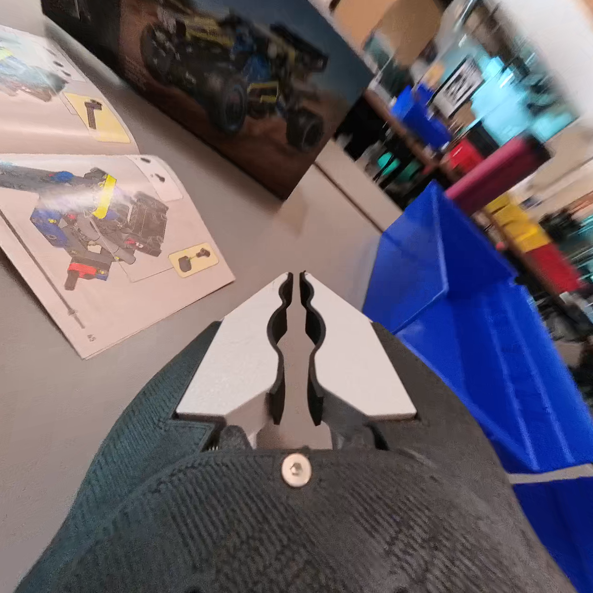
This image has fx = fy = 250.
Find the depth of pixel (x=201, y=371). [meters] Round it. 0.07 meters.
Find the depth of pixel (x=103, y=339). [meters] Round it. 0.13 meters.
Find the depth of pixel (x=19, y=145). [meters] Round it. 0.15 meters.
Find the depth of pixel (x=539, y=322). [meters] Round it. 0.32 meters.
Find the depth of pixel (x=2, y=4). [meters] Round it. 0.20 meters.
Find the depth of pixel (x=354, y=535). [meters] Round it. 0.04 meters.
